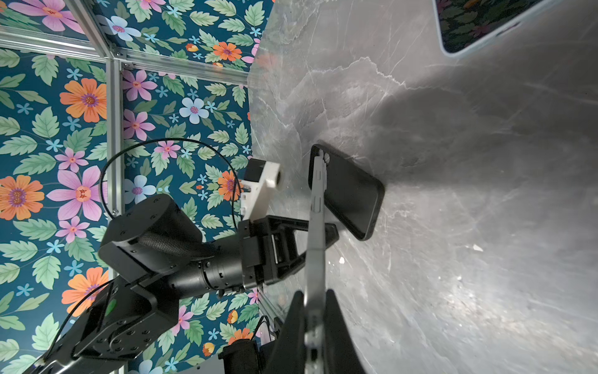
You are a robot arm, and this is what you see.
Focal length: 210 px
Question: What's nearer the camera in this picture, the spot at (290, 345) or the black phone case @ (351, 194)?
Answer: the spot at (290, 345)

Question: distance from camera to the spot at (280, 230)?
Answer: 9.3 inches

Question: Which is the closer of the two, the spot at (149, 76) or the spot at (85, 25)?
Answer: the spot at (85, 25)

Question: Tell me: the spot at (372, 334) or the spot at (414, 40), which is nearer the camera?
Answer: the spot at (414, 40)

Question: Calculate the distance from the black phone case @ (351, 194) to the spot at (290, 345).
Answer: 8.5 inches

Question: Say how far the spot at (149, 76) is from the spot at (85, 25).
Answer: 7.1 inches

